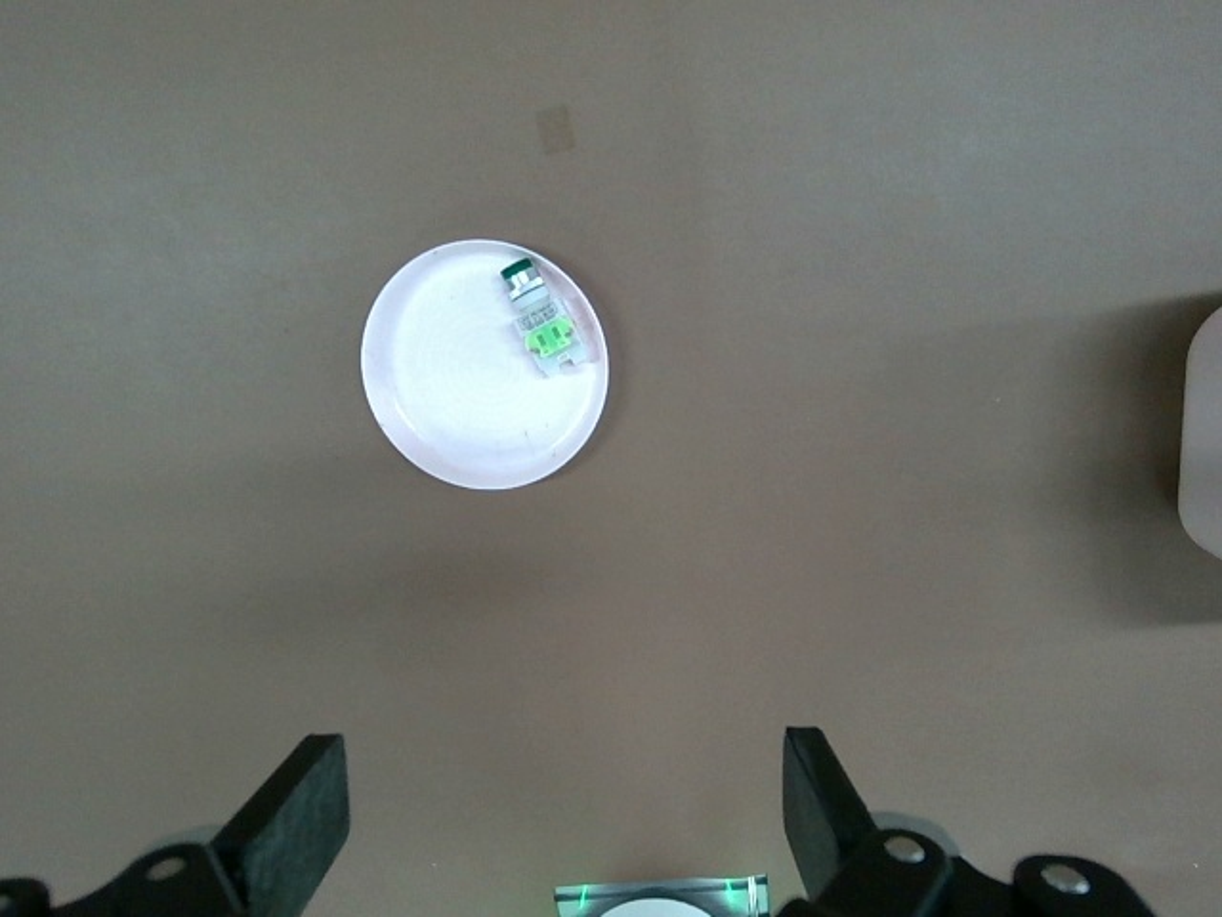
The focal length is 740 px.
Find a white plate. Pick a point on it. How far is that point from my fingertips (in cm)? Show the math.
Where the fingertips would meet: pixel (570, 746), depth: about 16.4 cm
White plate: pixel (461, 396), depth: about 57.0 cm
Ahead = object depth - fingertip depth = 57.0 - 16.4 = 40.6 cm
Right of the fingertips: about -11.0 cm
Down from the fingertips: about -11.6 cm
Distance = sqrt(ahead^2 + right^2 + down^2) = sqrt(40.6^2 + (-11.0)^2 + (-11.6)^2) = 43.6 cm
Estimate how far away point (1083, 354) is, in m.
0.541
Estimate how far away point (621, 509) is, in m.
0.586
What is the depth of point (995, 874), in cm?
64.4
